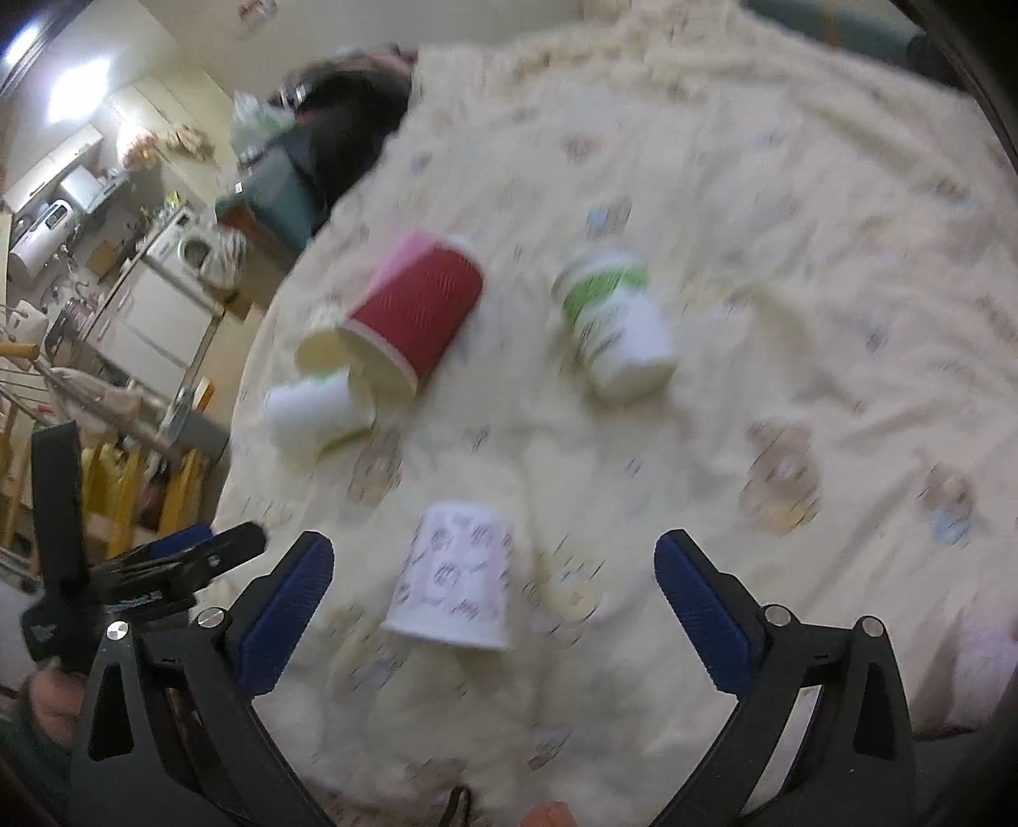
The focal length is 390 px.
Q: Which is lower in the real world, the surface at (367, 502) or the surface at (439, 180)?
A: The surface at (367, 502).
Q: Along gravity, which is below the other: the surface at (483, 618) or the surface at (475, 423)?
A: The surface at (475, 423).
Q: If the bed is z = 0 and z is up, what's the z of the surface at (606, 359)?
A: 38 millimeters.
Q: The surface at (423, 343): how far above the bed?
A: 39 millimeters.
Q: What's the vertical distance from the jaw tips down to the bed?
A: 104 millimeters.
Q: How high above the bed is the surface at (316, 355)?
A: 55 millimeters.
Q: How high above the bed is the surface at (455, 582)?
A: 56 millimeters.
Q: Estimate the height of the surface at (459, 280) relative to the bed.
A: 43 millimeters.
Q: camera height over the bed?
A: 223 millimeters.
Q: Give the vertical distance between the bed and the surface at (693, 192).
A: 26 millimeters.
